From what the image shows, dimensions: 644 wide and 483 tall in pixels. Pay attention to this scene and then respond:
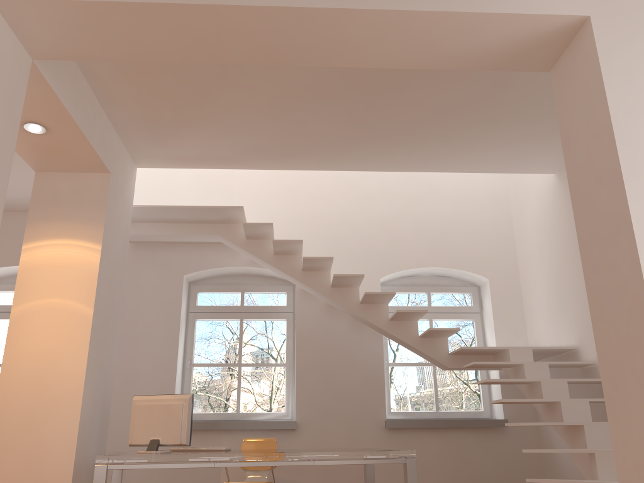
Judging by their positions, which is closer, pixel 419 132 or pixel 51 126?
pixel 51 126

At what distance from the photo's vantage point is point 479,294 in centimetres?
695

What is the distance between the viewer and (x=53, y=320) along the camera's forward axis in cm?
434

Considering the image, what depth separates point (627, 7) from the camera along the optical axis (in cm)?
304

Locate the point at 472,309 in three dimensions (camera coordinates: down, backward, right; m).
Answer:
(0.84, -6.85, 1.85)

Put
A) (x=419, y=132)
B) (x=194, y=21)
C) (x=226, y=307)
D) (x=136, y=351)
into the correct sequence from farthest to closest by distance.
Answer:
(x=226, y=307) → (x=136, y=351) → (x=419, y=132) → (x=194, y=21)

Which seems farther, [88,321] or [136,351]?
[136,351]

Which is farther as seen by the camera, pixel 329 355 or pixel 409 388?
pixel 409 388

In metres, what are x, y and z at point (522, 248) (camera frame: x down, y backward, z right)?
(0.08, -6.59, 2.37)

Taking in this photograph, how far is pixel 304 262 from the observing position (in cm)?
556

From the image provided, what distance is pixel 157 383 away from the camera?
19.9ft

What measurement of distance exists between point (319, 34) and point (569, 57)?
1.45 meters

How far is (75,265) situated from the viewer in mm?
4485

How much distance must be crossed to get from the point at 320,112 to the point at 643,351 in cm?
300

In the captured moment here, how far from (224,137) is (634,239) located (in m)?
3.47

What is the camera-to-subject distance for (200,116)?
184 inches

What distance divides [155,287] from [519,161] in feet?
13.7

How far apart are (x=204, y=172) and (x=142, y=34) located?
151 inches

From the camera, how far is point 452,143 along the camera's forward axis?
5.14 m

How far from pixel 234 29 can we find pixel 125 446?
4.59 meters

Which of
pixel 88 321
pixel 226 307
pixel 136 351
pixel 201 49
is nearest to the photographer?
pixel 201 49

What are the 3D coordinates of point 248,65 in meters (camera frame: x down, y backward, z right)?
(-1.27, -4.03, -0.53)

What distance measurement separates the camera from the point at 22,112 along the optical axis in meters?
3.87
